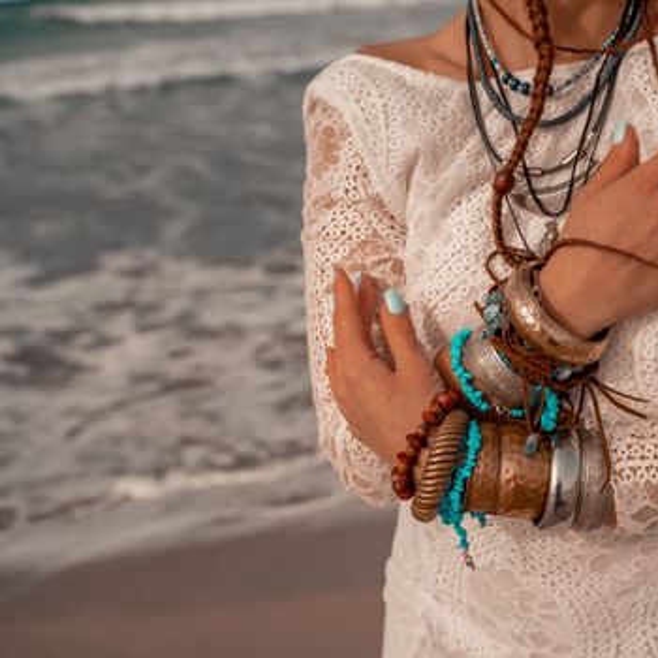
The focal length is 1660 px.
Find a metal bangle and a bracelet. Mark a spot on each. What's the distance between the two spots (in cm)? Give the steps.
Metal bangle: pixel (438, 465), depth ≈ 96.7 cm
Bracelet: pixel (457, 491), depth ≈ 98.1 cm
Offset in the image plane ≈ 2.0 cm
Depth offset = 98.1 - 96.7 = 1.4 cm
Straight-line distance = sqrt(offset in the image plane^2 + depth offset^2) = sqrt(2.0^2 + 1.4^2) = 2.4 cm
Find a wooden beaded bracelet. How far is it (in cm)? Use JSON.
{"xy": [422, 440], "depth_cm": 98.8}
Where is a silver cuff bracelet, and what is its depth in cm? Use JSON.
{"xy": [591, 482], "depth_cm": 99.0}
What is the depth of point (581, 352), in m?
0.98
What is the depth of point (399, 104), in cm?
105.9
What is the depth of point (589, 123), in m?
1.04
